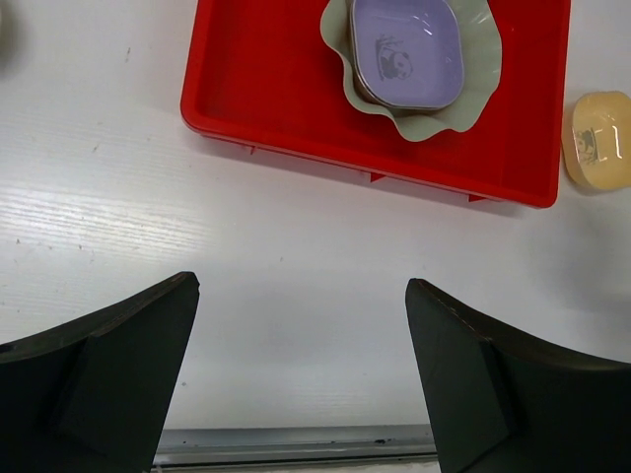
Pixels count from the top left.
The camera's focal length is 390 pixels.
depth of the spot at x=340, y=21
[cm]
40.8 centimeters

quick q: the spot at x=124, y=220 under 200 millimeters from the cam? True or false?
false

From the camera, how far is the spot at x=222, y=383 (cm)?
40.6 centimeters

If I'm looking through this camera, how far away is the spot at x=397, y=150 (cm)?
48.1 centimeters

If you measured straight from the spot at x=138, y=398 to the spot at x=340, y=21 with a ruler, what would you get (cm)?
41.7 centimeters

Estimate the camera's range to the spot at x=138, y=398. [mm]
103 millimeters

